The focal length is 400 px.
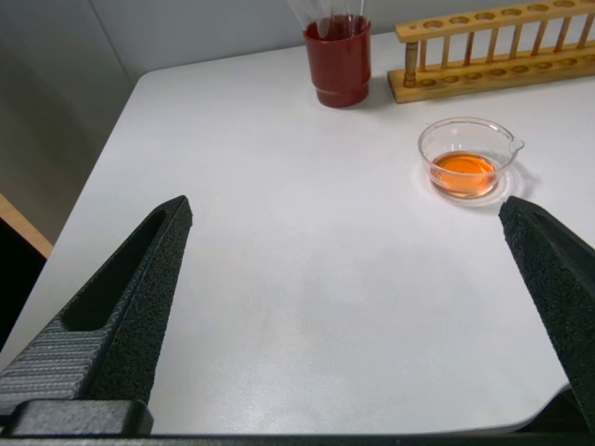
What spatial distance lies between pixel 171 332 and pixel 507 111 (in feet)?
1.366

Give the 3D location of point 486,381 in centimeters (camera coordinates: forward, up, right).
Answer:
(25.8, -10.5, 12.5)

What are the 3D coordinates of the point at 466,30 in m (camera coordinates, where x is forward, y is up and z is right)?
(0.432, 0.214, 0.188)

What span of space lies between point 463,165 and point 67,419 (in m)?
0.396

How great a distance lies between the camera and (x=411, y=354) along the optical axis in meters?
0.280

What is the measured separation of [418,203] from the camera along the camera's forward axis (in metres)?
0.373

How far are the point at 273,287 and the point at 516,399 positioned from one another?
7.63 inches

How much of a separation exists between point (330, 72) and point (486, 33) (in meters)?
0.261

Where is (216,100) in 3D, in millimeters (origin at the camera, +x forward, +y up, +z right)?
(560, 170, -112)

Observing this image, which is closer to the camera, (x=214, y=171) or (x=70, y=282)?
(x=70, y=282)

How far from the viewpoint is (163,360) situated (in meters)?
0.313

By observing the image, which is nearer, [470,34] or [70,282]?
[70,282]

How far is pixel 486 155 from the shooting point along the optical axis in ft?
1.306

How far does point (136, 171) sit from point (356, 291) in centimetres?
31.1

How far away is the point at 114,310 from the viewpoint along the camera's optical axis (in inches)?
3.21

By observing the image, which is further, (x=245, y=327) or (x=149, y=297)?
(x=245, y=327)

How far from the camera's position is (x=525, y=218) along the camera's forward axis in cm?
10.7

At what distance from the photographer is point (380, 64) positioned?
0.557 m

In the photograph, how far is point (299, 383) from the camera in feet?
0.924

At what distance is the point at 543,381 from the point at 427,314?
8.4 cm

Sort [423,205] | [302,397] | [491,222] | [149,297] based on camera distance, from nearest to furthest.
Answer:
[149,297], [302,397], [491,222], [423,205]

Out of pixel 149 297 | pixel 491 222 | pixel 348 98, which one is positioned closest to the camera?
pixel 149 297

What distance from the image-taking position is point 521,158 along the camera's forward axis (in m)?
0.388
